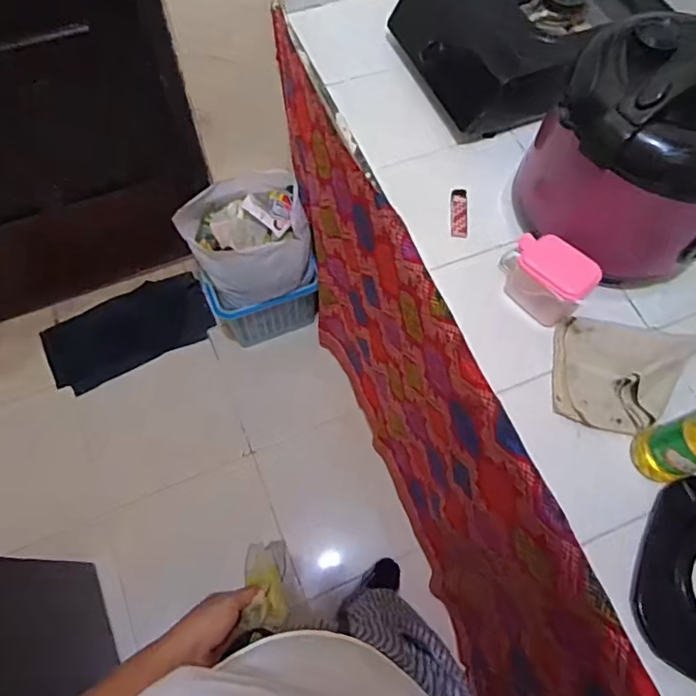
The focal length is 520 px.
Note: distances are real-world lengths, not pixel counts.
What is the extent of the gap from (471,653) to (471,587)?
0.21 metres

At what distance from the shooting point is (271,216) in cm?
124.6

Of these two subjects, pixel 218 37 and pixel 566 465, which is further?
pixel 218 37

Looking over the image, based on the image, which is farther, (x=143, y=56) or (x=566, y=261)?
(x=143, y=56)

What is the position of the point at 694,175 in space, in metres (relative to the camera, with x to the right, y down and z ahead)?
(0.376, -0.188, 0.563)

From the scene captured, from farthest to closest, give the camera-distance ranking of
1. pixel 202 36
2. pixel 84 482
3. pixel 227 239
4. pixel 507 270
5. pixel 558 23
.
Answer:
pixel 84 482, pixel 227 239, pixel 202 36, pixel 558 23, pixel 507 270

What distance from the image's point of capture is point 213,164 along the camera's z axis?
1175mm

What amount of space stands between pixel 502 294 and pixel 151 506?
1.37 metres

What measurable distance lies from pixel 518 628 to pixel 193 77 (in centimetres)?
114.6

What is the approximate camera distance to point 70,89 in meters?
1.18

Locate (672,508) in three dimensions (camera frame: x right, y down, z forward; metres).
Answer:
(0.362, 0.179, 0.577)

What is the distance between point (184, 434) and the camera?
1.68m

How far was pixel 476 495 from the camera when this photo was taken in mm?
800

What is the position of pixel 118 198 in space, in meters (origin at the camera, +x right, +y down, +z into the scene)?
(-0.628, -0.410, 1.418)

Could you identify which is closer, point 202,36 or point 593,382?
point 593,382

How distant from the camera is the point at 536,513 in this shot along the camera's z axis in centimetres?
61.9

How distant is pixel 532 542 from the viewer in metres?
0.65

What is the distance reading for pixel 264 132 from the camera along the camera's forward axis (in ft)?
3.72

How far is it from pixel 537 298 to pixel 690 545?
1.100 ft

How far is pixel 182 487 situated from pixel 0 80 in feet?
3.89

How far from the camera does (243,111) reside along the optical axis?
1.09m

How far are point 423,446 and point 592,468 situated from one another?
41.4 centimetres

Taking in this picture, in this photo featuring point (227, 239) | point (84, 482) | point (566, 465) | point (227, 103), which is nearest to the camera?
point (566, 465)
